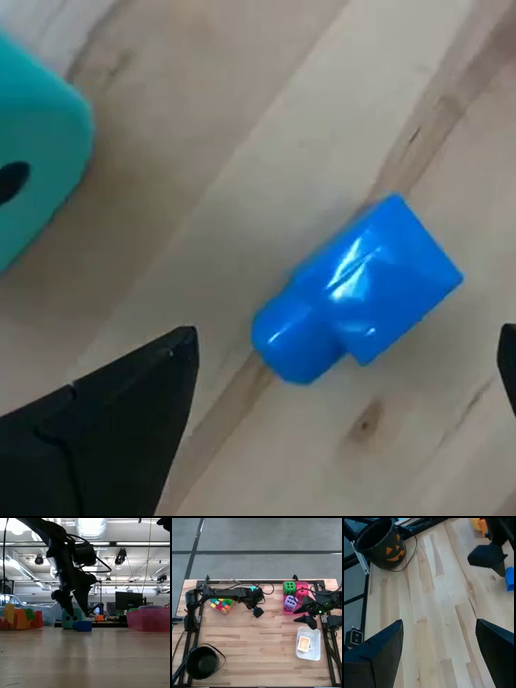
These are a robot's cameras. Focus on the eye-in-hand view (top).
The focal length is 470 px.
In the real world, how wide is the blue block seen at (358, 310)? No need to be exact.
3cm
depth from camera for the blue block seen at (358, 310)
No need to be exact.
13cm
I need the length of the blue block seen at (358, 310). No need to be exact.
6cm
